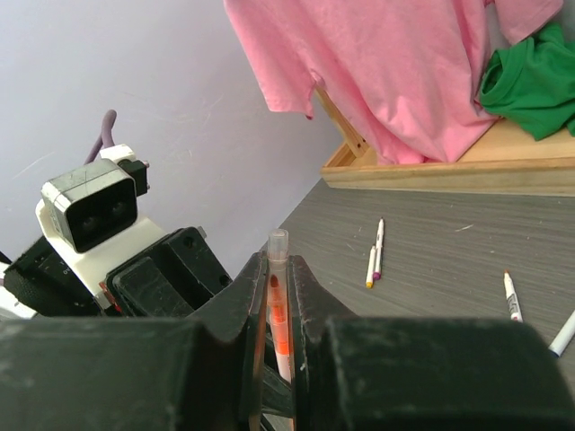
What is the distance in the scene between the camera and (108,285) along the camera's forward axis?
191 mm

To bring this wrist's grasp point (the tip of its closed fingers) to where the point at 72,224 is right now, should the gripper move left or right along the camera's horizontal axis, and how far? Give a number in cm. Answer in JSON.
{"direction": "left", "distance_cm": 10.7}

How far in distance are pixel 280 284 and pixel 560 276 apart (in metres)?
0.381

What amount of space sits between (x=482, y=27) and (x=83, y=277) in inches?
25.50

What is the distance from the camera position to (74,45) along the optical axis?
25.11 inches

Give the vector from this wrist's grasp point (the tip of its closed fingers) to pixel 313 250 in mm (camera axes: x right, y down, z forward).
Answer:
(61, 43, 537)

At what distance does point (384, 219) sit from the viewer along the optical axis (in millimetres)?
621

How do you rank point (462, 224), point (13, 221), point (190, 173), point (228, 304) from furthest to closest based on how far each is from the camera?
point (190, 173) → point (13, 221) → point (462, 224) → point (228, 304)

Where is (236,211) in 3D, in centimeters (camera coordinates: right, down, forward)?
(-10.9, -2.0, 83.7)

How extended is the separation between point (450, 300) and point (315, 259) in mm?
271

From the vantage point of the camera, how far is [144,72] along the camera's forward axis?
702 mm

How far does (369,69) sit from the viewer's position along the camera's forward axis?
0.543 meters

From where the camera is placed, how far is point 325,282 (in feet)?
1.964

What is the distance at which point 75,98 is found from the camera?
2.137 feet

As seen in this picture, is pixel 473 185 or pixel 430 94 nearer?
pixel 473 185

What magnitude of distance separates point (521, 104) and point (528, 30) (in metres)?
0.119

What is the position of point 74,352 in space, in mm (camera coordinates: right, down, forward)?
(-19, 12, 32)

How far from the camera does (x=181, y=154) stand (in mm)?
760

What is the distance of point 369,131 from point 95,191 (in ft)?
1.679

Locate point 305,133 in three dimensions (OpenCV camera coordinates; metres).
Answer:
(0.059, -0.220, 0.900)

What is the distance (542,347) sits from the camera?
0.109ft

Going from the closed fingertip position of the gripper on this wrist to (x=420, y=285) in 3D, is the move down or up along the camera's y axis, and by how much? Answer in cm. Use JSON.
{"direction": "down", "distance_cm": 7.2}

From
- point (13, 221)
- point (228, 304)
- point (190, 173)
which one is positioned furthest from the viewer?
point (190, 173)

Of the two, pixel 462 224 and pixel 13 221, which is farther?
pixel 13 221

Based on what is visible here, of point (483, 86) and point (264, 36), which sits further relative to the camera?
point (483, 86)

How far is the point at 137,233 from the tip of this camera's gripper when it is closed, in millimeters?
115

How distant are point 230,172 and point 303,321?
2.501 ft
